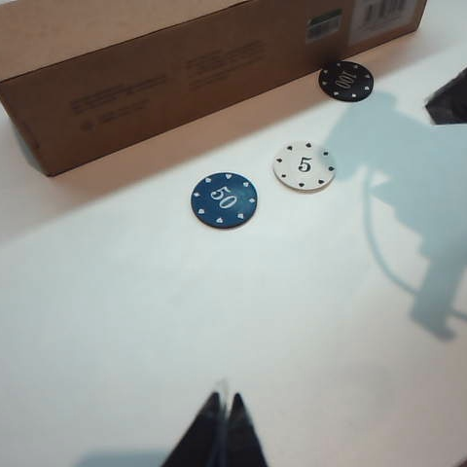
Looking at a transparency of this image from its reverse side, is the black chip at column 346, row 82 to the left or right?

left

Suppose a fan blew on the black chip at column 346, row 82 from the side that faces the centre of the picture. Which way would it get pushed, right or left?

right

